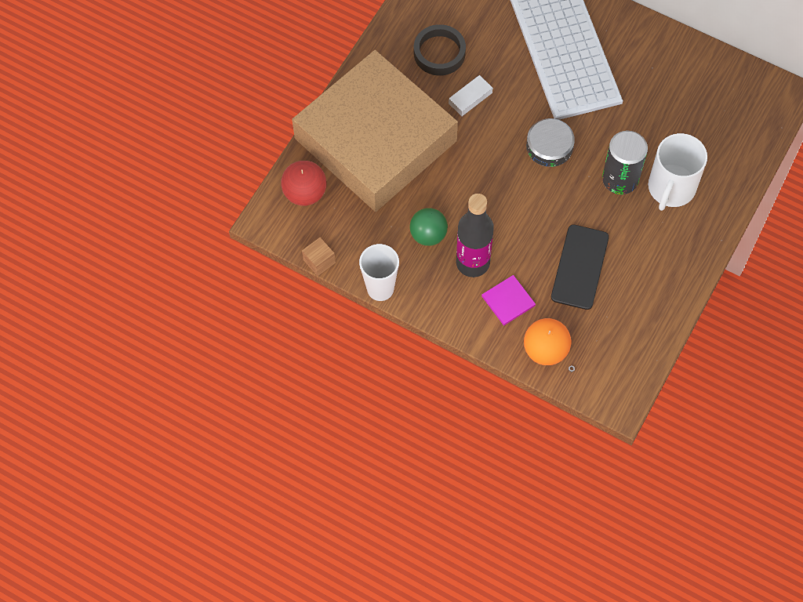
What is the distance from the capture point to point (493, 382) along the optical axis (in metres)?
3.54

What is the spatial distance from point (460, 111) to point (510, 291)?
1.200 feet

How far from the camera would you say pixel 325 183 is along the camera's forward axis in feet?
9.03

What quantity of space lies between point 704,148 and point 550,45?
1.246 ft

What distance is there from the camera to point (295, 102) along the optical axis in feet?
12.61

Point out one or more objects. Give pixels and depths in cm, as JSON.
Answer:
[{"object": "can", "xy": [550, 142], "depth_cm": 279.0}, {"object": "block", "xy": [470, 96], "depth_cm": 284.9}]

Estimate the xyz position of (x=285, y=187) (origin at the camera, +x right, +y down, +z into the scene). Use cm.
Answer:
(-20.3, -19.9, 273.5)

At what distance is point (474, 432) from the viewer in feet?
11.47

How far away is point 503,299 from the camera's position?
269.8cm

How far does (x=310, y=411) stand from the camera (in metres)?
3.52

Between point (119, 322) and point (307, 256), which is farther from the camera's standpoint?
point (119, 322)

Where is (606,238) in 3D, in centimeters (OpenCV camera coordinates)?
(36.2, -11.0, 274.3)

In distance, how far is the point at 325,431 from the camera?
3.50 metres

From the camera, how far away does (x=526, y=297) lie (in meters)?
2.70

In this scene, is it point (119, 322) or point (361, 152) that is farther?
point (119, 322)

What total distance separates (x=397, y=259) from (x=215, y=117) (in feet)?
4.42

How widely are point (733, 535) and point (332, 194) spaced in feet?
4.13

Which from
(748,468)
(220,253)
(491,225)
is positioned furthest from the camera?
(220,253)
